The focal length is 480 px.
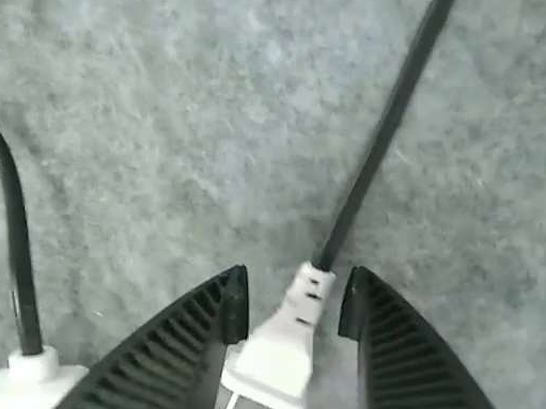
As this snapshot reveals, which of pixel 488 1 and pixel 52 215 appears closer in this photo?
pixel 488 1

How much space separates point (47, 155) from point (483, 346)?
14.9cm

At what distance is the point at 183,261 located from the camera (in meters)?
0.15

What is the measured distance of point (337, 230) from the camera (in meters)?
0.15

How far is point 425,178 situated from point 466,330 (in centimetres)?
4.7

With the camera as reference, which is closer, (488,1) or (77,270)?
(488,1)

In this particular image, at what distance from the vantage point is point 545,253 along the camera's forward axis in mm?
140

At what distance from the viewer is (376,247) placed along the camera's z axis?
0.478 feet

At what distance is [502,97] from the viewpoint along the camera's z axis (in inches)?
5.39

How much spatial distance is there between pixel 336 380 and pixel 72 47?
0.441 ft

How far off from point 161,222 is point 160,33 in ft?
0.19

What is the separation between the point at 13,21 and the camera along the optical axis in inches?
6.26

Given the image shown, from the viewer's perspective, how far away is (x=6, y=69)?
0.527ft

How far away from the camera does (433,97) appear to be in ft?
0.46

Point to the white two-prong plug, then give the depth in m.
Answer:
(277,356), 0.142 m

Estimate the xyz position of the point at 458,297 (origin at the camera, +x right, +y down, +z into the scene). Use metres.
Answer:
(0.055, 0.027, 0.143)

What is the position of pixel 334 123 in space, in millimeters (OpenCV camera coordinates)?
(18, -24, 144)
